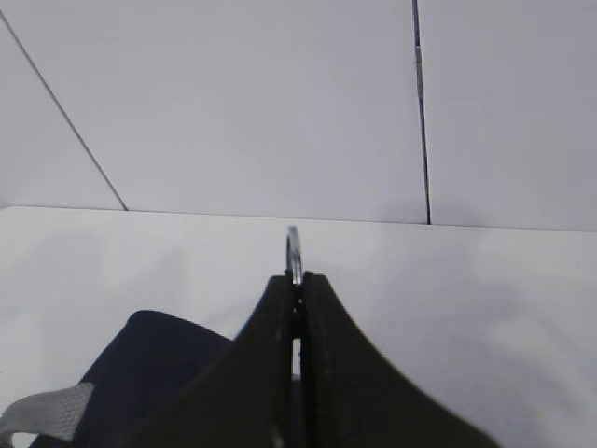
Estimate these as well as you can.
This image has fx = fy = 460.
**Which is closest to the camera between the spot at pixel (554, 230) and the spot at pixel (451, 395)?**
spot at pixel (451, 395)

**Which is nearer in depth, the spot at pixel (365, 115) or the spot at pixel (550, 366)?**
spot at pixel (550, 366)

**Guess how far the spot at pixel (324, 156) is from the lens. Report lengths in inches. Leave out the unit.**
19.1

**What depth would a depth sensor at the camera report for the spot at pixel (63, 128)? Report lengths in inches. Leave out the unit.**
22.9

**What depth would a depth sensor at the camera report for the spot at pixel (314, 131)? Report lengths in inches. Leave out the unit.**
18.5

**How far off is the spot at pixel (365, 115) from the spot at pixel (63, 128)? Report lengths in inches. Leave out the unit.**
15.3

